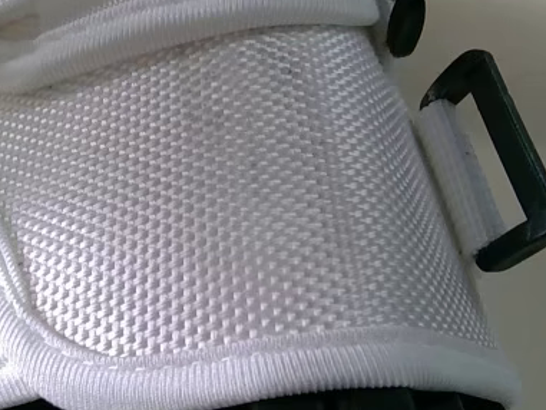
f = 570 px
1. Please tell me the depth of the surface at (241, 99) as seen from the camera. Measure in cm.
6.8
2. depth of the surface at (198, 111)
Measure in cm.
6.8
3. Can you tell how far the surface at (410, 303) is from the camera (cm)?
6.8
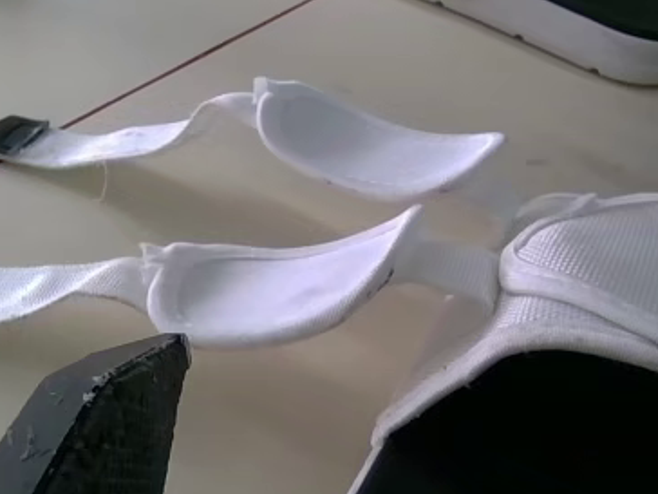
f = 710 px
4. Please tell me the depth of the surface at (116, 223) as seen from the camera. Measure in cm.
24.0
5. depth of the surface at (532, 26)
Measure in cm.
38.9
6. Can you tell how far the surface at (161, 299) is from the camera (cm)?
15.7
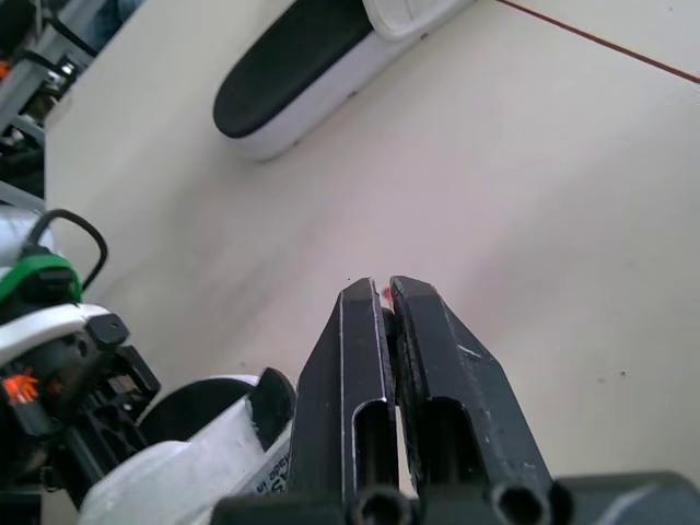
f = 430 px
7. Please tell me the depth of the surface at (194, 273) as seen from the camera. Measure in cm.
27.8
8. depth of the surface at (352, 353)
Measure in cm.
7.0
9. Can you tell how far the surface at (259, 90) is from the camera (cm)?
26.1
